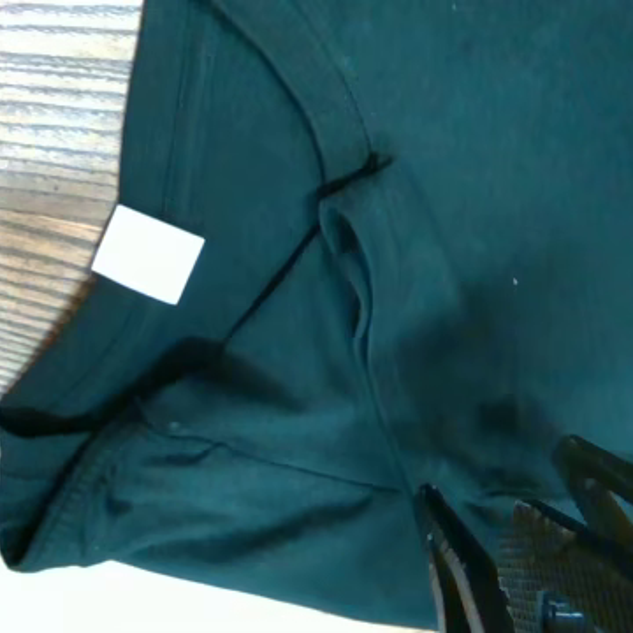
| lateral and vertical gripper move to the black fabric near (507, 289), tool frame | right 11.3 cm, then down 2.1 cm |
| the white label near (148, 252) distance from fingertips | 13.8 cm |
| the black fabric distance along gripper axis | 14.6 cm |
